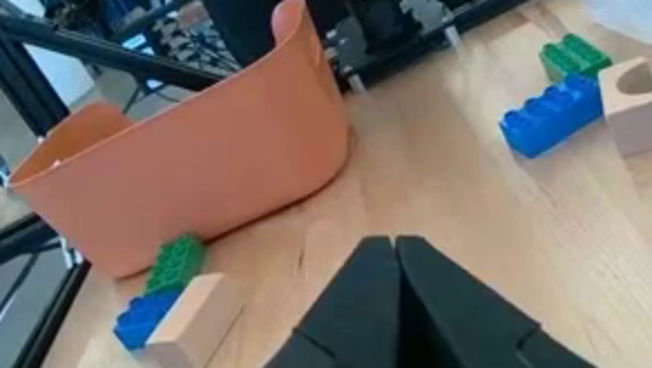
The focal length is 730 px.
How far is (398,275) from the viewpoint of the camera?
0.293ft

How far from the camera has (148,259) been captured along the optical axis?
595 mm

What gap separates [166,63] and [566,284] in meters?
0.50

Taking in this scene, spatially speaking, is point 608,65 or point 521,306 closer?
point 521,306

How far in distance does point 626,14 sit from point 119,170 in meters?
0.39

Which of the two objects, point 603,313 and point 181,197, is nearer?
point 603,313

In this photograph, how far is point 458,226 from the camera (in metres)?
0.43

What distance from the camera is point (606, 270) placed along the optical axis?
13.46 inches

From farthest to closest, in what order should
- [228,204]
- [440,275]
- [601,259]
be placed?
1. [228,204]
2. [601,259]
3. [440,275]

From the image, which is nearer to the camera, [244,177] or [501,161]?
[501,161]

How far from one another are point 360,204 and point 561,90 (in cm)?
15.8

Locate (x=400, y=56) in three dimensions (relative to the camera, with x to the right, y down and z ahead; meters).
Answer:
(0.074, -0.126, 0.705)

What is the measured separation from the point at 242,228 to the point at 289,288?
122mm

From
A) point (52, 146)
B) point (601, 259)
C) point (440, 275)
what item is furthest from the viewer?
point (52, 146)

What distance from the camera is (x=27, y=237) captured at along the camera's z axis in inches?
32.19

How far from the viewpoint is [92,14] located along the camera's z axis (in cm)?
197.1

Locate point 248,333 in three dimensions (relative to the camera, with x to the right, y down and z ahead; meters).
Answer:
(-0.047, 0.091, 0.449)

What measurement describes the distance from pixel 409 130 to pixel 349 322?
1.675 feet

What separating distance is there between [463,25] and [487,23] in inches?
0.99

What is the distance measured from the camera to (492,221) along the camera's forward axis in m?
0.42

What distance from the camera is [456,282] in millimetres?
87

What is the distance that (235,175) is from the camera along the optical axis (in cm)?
54.5

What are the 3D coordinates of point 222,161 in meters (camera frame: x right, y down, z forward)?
(-0.077, -0.017, 0.538)
